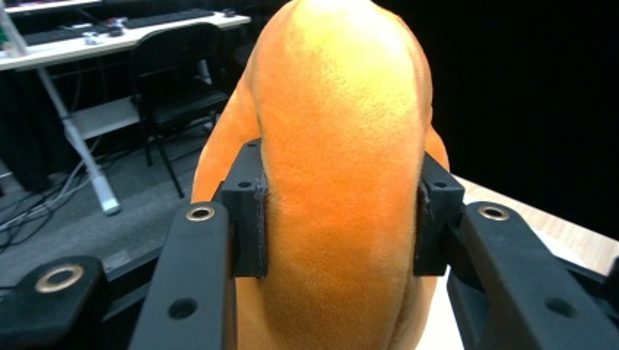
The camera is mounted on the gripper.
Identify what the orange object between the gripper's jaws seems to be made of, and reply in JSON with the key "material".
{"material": "soft plush fabric"}
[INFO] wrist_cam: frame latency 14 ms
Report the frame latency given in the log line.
14 ms
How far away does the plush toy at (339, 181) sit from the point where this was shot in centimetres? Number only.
8
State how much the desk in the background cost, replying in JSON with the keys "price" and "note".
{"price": null, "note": "can't tell from the photo"}
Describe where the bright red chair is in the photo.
The chair is black, not red; it's at the upper left, by the desk.
